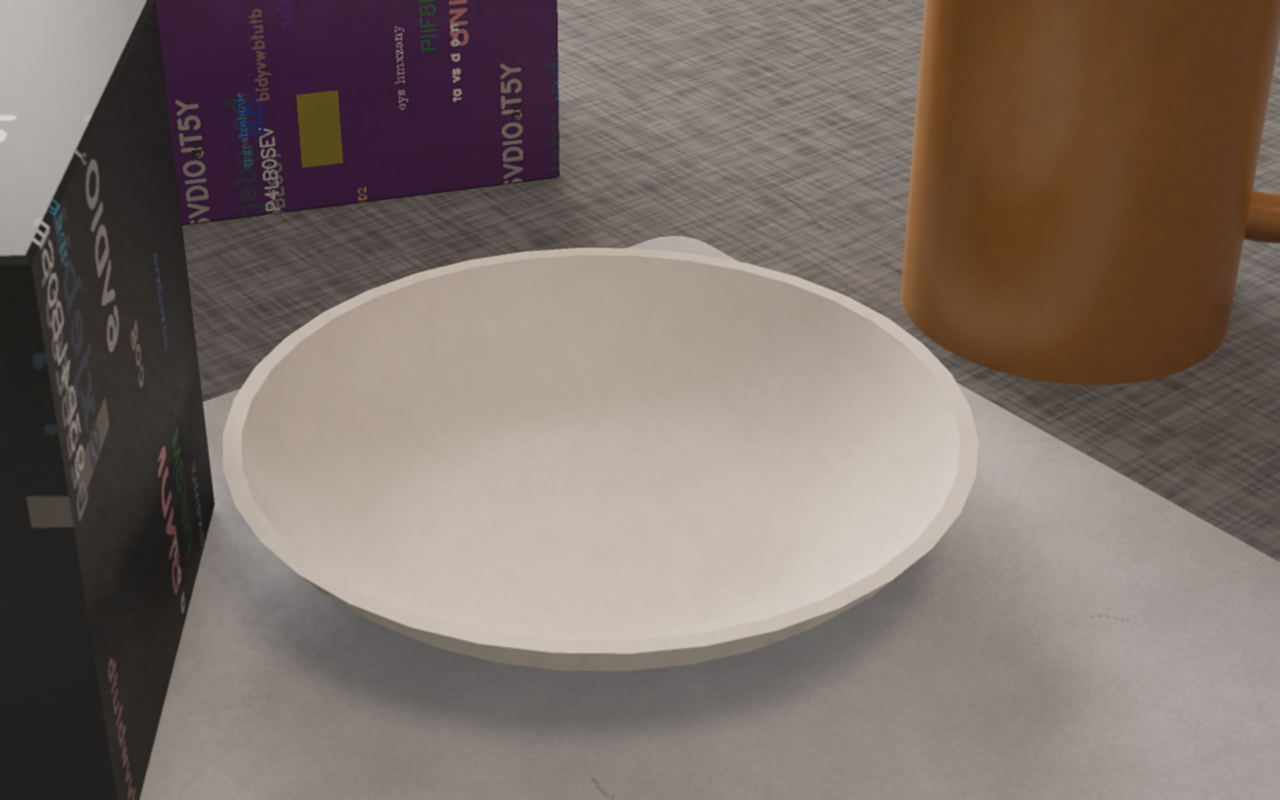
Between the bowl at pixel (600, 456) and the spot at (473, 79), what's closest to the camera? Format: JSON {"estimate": "bowl at pixel (600, 456)"}
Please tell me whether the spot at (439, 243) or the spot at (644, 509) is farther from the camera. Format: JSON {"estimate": "spot at (439, 243)"}
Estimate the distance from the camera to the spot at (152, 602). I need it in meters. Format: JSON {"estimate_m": 0.312}
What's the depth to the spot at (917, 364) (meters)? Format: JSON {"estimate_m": 0.366}
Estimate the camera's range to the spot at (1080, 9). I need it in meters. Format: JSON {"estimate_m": 0.367}
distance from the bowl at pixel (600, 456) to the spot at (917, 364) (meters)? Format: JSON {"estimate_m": 0.058}
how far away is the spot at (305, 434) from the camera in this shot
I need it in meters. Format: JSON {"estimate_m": 0.360}
